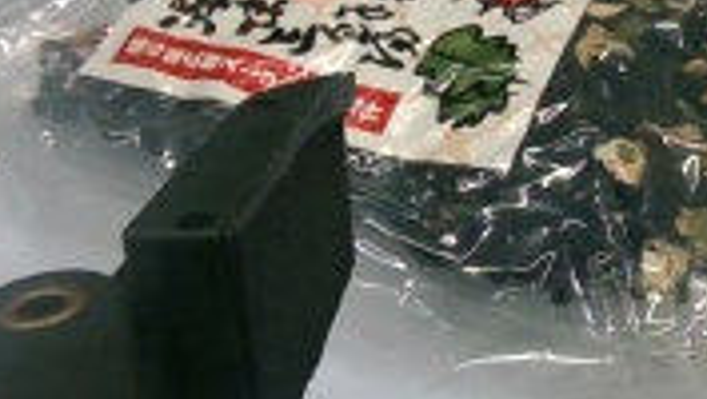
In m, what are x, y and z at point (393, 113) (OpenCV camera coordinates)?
(0.011, -0.021, 0.215)

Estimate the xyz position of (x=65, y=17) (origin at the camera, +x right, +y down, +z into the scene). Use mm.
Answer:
(-77, -51, 259)

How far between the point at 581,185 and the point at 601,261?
0.062ft

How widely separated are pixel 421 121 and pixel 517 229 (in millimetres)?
40

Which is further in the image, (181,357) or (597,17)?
(597,17)

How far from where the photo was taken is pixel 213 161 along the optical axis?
94 mm

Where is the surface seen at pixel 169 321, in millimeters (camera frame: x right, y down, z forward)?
(-16, 11, 82)

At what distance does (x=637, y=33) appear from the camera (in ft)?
0.74

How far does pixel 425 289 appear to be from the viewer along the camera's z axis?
0.19 meters

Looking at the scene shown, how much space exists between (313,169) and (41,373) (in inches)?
1.45

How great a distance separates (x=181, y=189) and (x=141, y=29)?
0.559 feet

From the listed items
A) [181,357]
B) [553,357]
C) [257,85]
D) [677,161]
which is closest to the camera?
[181,357]

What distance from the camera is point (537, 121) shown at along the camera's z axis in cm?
20.2

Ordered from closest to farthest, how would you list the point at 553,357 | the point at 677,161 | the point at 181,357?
1. the point at 181,357
2. the point at 553,357
3. the point at 677,161

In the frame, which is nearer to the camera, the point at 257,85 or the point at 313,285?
the point at 313,285

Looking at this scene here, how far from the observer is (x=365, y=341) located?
196mm

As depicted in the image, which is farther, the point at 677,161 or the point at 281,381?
the point at 677,161

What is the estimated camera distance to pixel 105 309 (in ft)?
0.26

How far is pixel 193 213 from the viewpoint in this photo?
0.08 meters

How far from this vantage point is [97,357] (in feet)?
0.24

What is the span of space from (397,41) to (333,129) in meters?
0.13

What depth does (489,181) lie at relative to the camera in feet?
0.64

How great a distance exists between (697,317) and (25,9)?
0.672 feet
